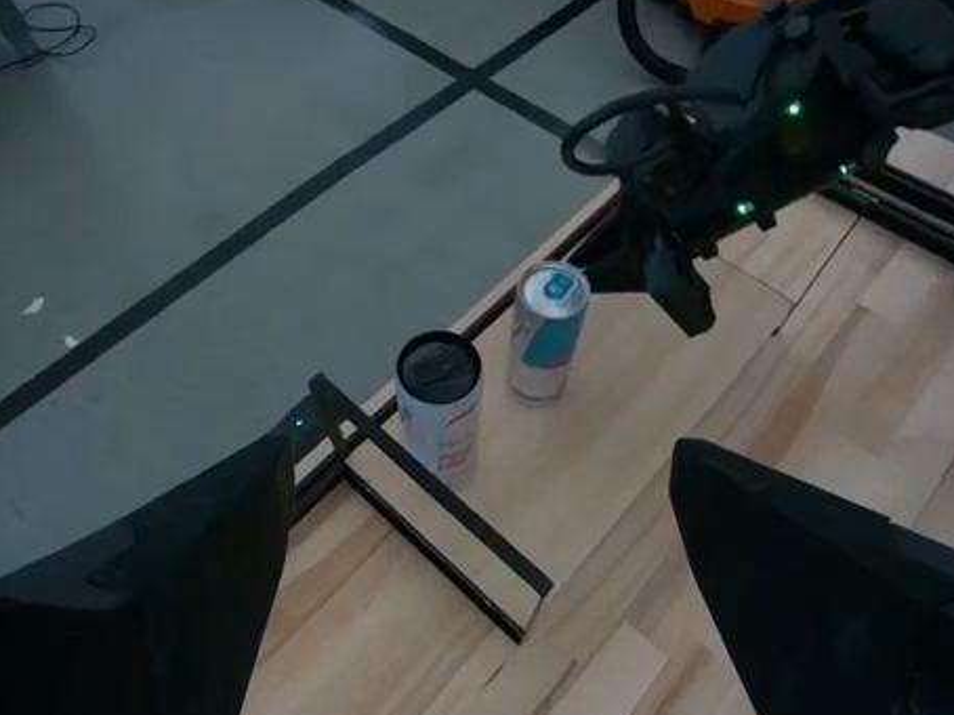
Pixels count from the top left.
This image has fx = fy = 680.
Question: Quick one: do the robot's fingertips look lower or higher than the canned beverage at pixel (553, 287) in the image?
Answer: Lower

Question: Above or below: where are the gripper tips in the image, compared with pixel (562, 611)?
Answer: Above

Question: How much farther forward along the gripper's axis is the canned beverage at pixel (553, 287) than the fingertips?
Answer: 383 millimetres

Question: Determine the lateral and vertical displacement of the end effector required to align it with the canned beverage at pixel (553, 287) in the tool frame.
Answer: Right: 70 millimetres and down: 64 millimetres

